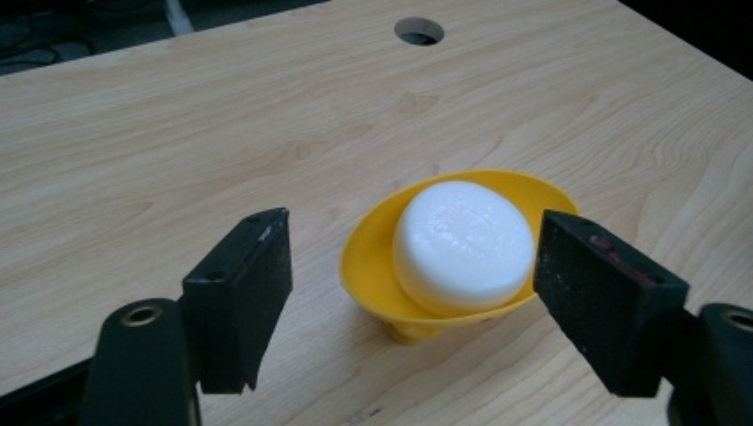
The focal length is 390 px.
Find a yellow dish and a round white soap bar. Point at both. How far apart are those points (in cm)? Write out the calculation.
Yellow dish: at (366, 276), depth ~ 18.3 cm
Round white soap bar: at (464, 238), depth ~ 17.5 cm
Gap in the image plane ~ 4.8 cm
Depth gap = 18.3 - 17.5 = 0.8 cm
Distance = sqrt(gap in the image plane**2 + depth gap**2) = sqrt(4.8**2 + 0.8**2) = 4.9 cm
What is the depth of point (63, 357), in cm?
19.3
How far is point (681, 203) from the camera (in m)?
0.279
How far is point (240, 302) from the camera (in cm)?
7.1
